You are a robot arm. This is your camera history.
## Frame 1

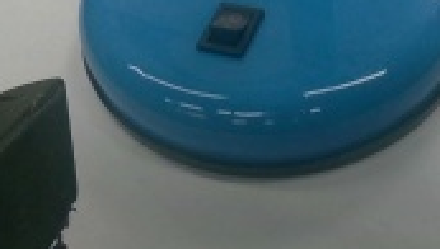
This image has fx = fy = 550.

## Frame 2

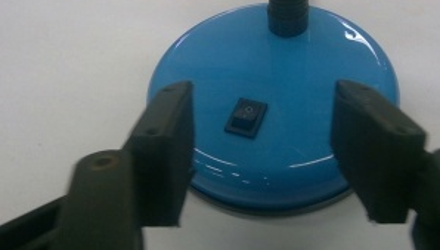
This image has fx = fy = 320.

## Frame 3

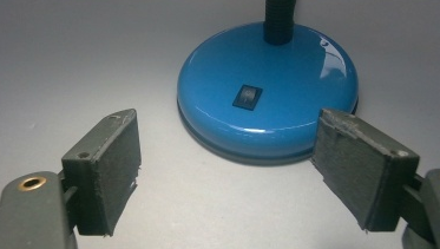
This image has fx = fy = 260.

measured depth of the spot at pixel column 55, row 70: 27 cm
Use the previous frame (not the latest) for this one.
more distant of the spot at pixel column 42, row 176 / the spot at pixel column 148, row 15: the spot at pixel column 148, row 15
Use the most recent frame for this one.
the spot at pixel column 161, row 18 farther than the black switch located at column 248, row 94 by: 13 cm
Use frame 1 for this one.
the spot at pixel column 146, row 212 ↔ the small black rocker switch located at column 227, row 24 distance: 6 cm
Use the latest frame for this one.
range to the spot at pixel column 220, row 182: 17 cm
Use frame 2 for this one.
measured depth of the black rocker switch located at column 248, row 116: 16 cm
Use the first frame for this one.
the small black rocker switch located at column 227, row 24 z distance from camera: 18 cm
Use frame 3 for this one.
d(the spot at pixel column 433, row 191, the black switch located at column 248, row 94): 13 cm
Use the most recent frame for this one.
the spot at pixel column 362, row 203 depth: 8 cm
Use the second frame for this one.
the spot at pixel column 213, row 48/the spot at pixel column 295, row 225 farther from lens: the spot at pixel column 213, row 48
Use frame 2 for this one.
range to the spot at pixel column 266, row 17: 20 cm
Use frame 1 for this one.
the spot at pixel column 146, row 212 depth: 17 cm
